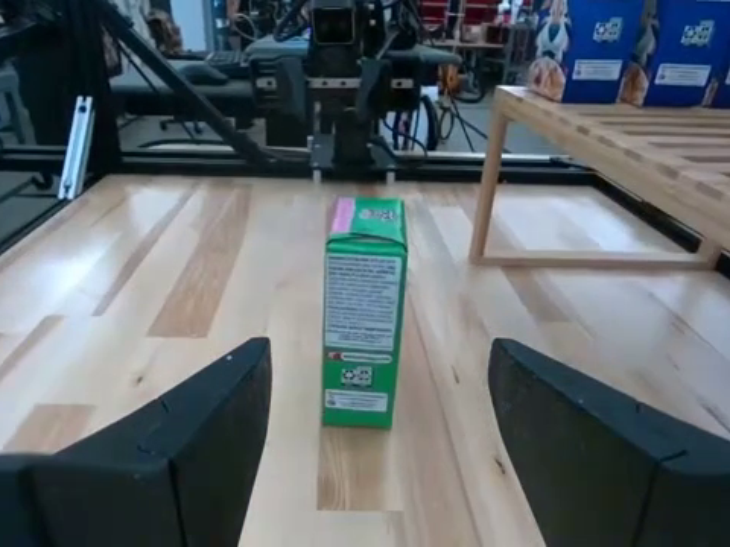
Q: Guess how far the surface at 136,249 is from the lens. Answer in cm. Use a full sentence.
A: The estimated depth of the surface at 136,249 from the camera is 51.3 centimetres.
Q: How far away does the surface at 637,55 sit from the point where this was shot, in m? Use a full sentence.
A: The camera sees the surface at 637,55 at a depth of 0.363 metres.
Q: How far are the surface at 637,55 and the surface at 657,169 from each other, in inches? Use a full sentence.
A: The distance separating the surface at 637,55 and the surface at 657,169 is roughly 7.1 inches.
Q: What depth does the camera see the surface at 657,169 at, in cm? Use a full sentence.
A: Looking through the camera, the surface at 657,169 is about 23.2 centimetres away.
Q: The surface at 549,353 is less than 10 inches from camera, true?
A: nope
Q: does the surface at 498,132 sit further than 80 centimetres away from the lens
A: nope
